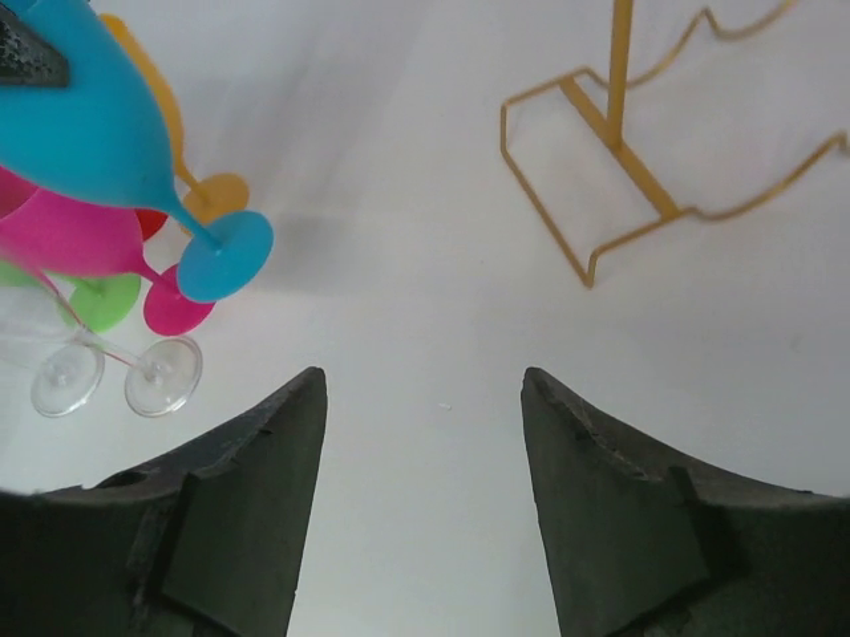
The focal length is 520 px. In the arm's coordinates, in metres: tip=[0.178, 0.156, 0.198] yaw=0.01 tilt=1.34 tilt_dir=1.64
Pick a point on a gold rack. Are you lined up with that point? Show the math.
Gold rack: pixel (612, 126)
Where the gripper would land if lowered vertically: (497, 477)
Gap right in the picture ~ 0.100 m
Gap up in the picture ~ 0.228 m
Picture right, in the arm's axes = (cos(yaw), sin(yaw)) = (cos(0.01), sin(0.01)) = (1.000, 0.010)
Picture up, in the arm's axes = (-sin(yaw), cos(yaw)) = (-0.010, 1.000)
Move = gap right * picture right + gap up * picture up = 0.100 * (1.000, 0.010) + 0.228 * (-0.010, 1.000) = (0.098, 0.229) m
New position = tip + move = (0.178, 0.156) + (0.098, 0.229) = (0.276, 0.385) m
Length of the move = sqrt(0.098**2 + 0.229**2) = 0.249 m
Lined up (within 0.02 m)? 0.249 >= 0.02, so no
